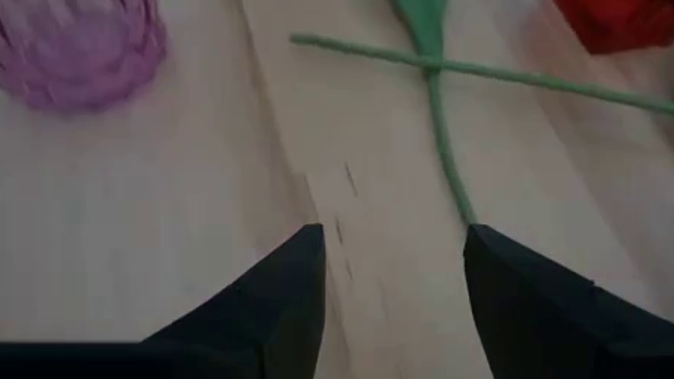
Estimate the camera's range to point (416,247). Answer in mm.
173 mm
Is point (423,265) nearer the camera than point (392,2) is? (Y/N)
Y
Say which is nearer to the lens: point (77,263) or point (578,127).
point (77,263)
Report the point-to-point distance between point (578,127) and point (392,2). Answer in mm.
102 mm
